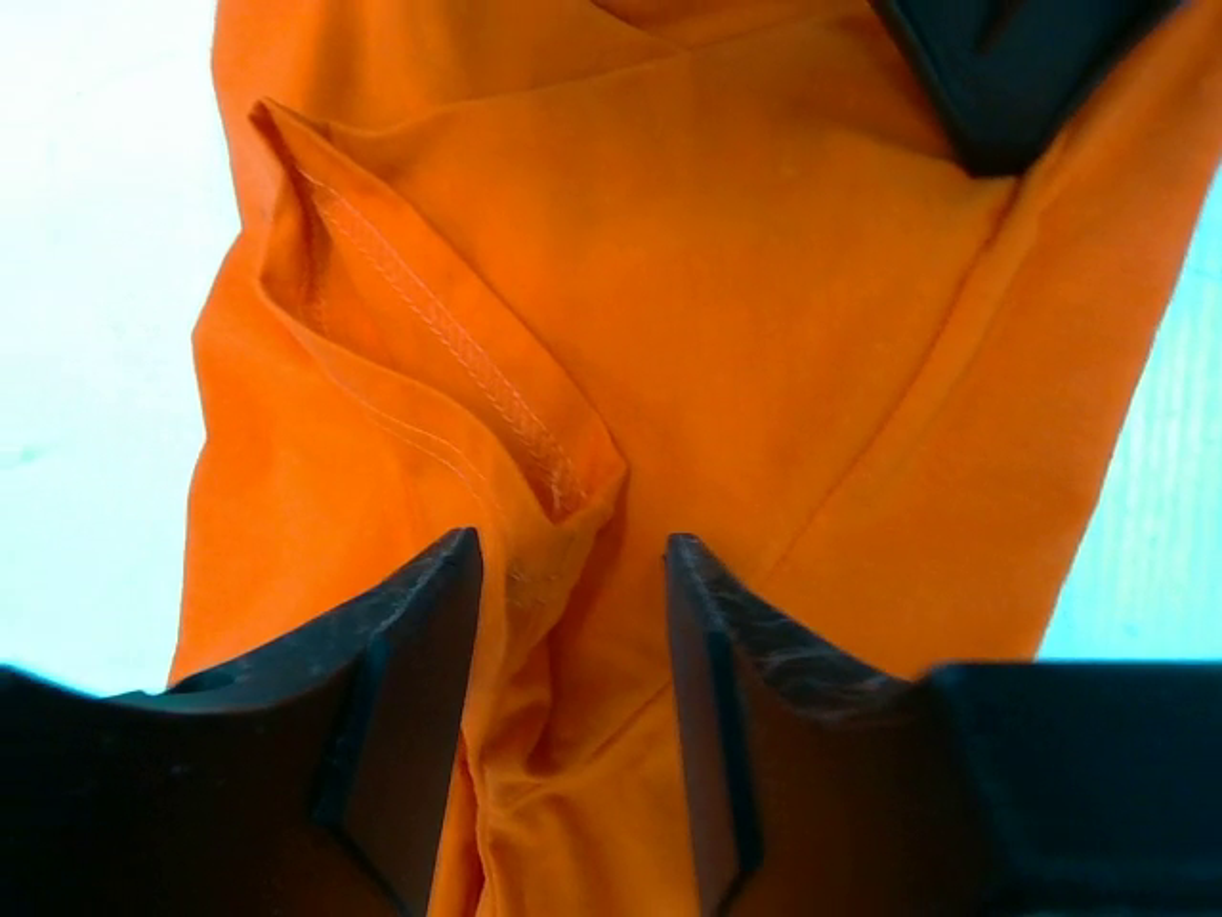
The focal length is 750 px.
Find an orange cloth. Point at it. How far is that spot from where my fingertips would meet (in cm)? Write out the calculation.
Where the fingertips would meet: pixel (569, 550), depth ≈ 14.9 cm
Orange cloth: pixel (587, 277), depth ≈ 17.8 cm
Ahead = object depth - fingertip depth = 17.8 - 14.9 = 2.9 cm
Right of the fingertips ≈ 0.3 cm
Down from the fingertips ≈ -6.1 cm
Distance = √(ahead² + right² + down²) = √(2.9² + 0.3² + (-6.1)²) = 6.8 cm
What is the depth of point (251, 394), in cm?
20.8
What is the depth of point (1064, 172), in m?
0.146
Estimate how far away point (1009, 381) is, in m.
0.150
